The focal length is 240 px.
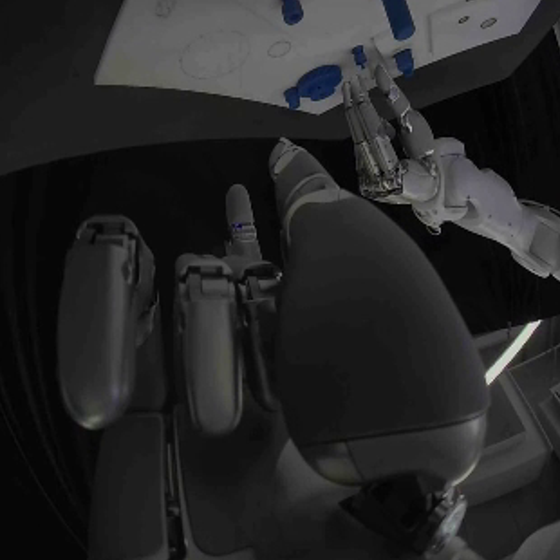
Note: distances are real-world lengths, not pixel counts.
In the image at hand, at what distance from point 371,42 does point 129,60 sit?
0.241 m

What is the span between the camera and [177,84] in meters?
0.184

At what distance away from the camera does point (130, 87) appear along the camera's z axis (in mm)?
163

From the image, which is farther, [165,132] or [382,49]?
[165,132]

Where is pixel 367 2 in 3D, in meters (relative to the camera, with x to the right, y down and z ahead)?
(0.065, -0.167, 0.126)

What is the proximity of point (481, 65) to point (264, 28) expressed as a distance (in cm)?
50.3

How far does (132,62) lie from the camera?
131 mm

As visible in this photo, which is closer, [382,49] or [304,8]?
[304,8]

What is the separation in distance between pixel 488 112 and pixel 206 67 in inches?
60.22

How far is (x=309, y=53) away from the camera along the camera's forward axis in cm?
20.4

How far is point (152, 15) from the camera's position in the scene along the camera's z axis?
10.0 cm

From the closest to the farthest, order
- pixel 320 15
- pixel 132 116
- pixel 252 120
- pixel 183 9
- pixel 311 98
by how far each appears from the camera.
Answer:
pixel 183 9, pixel 320 15, pixel 132 116, pixel 311 98, pixel 252 120

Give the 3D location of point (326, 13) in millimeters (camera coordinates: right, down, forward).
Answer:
(33, -160, 135)

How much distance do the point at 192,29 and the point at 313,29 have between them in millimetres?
102

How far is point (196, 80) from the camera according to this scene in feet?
0.621

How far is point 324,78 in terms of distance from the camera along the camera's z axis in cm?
24.4

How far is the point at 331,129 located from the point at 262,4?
52.0 cm

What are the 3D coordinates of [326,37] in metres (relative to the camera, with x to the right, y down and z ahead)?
(0.041, -0.181, 0.177)

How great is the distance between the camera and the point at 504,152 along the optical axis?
36.38 inches

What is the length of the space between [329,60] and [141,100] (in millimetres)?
209

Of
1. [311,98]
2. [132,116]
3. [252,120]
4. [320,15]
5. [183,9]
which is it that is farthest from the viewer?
[252,120]

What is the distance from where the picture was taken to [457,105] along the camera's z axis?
3.014 ft

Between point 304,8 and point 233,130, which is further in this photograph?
point 233,130
